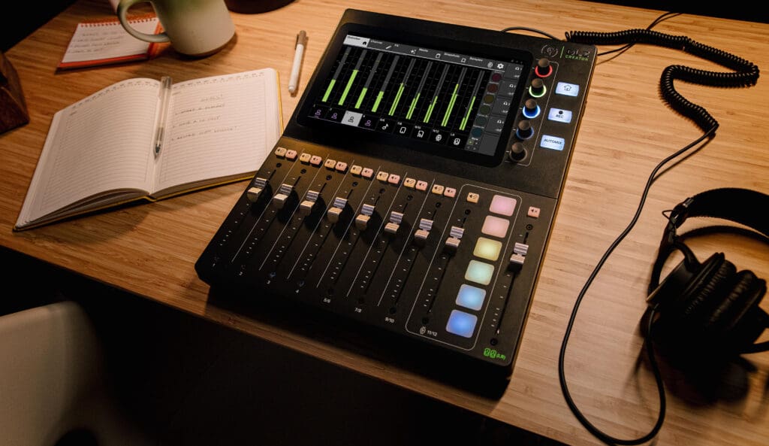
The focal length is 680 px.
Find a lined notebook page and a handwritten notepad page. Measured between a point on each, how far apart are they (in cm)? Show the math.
Lined notebook page: at (98, 147), depth ≈ 68.2 cm
Handwritten notepad page: at (218, 127), depth ≈ 68.5 cm
Difference in the image plane ≈ 12.2 cm
Depth difference = 68.5 − 68.2 = 0.3 cm
Distance = √(difference in the image plane² + depth difference²) = √(12.2² + 0.3²) = 12.2 cm
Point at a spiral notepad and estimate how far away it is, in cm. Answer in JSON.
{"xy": [109, 42], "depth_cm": 81.7}
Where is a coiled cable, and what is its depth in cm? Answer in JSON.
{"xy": [681, 71], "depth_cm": 64.5}
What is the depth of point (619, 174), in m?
0.600
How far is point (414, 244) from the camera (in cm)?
55.3
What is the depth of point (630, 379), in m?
0.504
